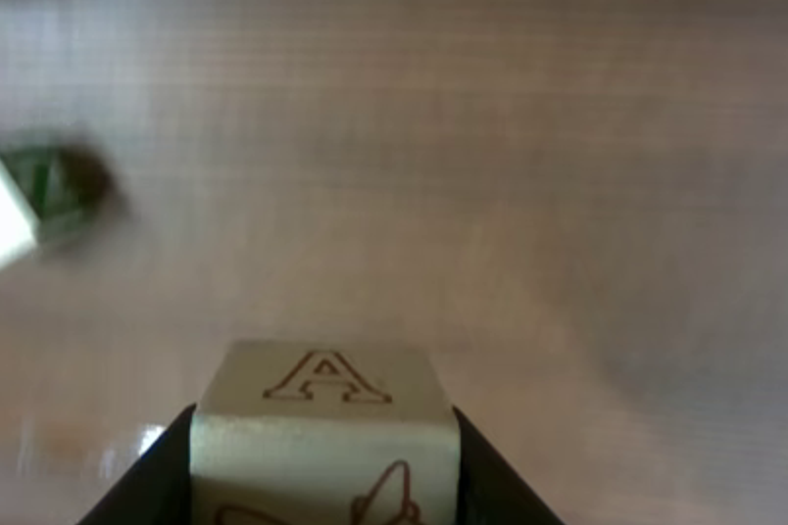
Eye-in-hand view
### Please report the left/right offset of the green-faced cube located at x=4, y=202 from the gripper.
Left 9.0 centimeters

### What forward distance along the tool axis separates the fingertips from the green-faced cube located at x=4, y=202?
About 8.9 centimeters

